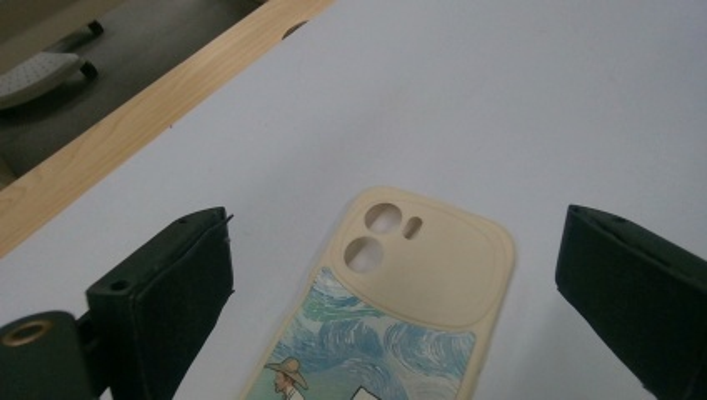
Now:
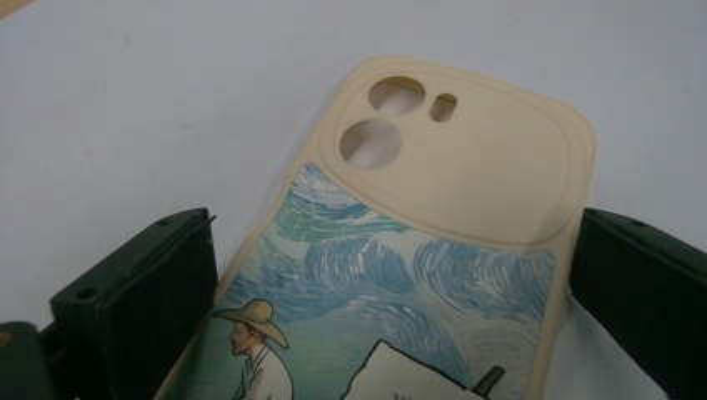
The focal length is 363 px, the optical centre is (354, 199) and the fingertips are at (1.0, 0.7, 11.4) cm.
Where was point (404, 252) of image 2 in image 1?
[379, 330]
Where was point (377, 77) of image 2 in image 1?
[371, 203]
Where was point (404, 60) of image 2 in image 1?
[390, 191]
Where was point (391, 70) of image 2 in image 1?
[381, 198]
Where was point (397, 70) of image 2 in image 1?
[385, 199]
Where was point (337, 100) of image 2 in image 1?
[344, 221]
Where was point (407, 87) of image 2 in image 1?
[392, 210]
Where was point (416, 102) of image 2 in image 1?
[395, 222]
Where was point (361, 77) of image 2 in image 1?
[361, 203]
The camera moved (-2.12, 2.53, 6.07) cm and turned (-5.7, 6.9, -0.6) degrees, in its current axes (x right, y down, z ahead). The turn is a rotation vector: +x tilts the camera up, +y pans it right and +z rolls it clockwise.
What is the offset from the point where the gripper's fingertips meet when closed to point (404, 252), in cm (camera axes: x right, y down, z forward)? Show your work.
In image 1: (379, 330)
Lens distortion: small
With the camera's turn undone = (379, 330) rotated by (5.7, -6.9, 0.6) degrees = (334, 290)
Disparity in x = 334 - 404 = -70 px
Pixels from centre = 334 - 354 = -20 px
Depth = (focal length · move right - pixels from centre · move ahead) / disparity = (363 · (-2.12) - (-20) · 6.07) / (-70) = (-769.56 - (-121.4)) / (-70) = -648.16 / (-70) = 9.3 cm
Right of the camera = (x - centre x) · depth / focal length = (404 - 354) · 9.3 / 363 = 1.3 cm
Down from the camera = (y - centre y) · depth / focal length = (252 - 199) · 9.3 / 363 = 1.4 cm
From the fingertips = (right, down, depth) - fingertips = (1.3, 1.4, 9.3) - (1.0, 0.7, 11.4) = (0.3, 0.7, -2.1) cm
Between the fingers? yes
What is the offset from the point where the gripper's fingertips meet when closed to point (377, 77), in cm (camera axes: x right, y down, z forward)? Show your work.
In image 1: (371, 203)
Lens distortion: small
With the camera's turn undone = (371, 203) rotated by (5.7, -6.9, 0.6) degrees = (327, 167)
Disparity in y = 167 - 77 = 90 px
Pixels from centre = 167 - 199 = -32 px
Depth = (focal length · move down - pixels from centre · move ahead) / disparity = (363 · 2.53 - (-32) · 6.07) / 90 = (918.39 - (-194.24)) / 90 = 1112.63 / 90 = 12.4 cm
Right of the camera = (x - centre x) · depth / focal length = (377 - 354) · 12.4 / 363 = 0.8 cm
Down from the camera = (y - centre y) · depth / focal length = (77 - 199) · 12.4 / 363 = -4.2 cm
From the fingertips = (right, down, depth) - fingertips = (0.8, -4.2, 12.4) - (1.0, 0.7, 11.4) = (-0.2, -4.9, 1.0) cm
Between the fingers? no
